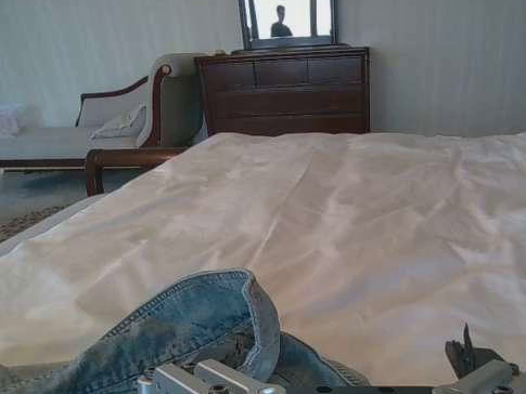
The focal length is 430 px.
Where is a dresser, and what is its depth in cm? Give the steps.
Pixel: (290, 91)
Edge pixels: (203, 93), (367, 89)
Size in the image = √((367 − 203)² + (93 − 89)²) = 164 px
Real size ≈ 112.4 cm
Distance = focal length × real size / size in the image = 430 × 112.4 / 164 = 294.7 cm
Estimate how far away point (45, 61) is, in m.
3.38
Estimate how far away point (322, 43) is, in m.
3.09
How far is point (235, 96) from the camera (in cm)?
289.4
